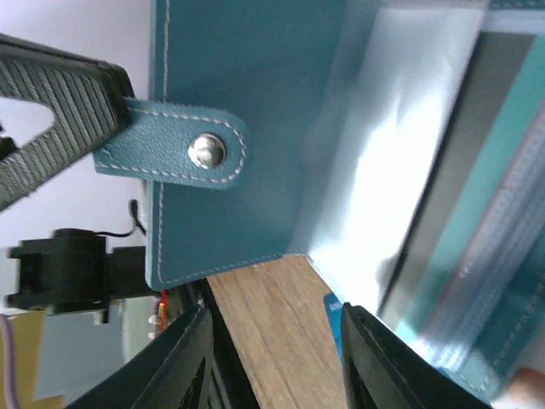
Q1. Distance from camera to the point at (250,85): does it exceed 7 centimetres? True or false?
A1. true

